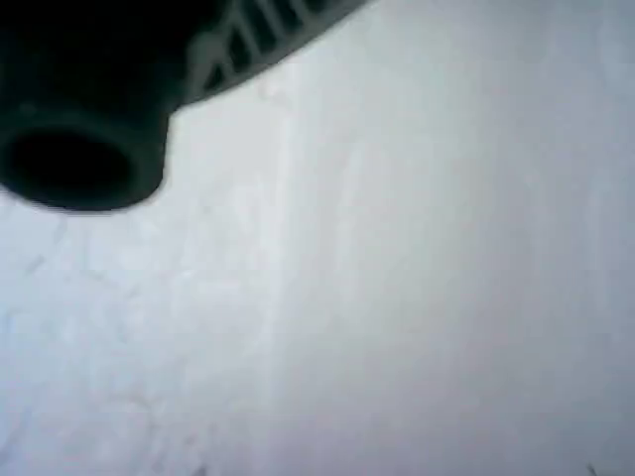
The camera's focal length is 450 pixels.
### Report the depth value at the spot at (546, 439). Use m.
I'd estimate 0.265 m.

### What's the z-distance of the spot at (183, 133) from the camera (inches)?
Depth: 9.6 in.

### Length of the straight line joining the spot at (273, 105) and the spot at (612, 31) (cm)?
Roughly 18.4 cm.

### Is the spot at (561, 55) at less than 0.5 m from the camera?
yes

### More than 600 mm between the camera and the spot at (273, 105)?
no

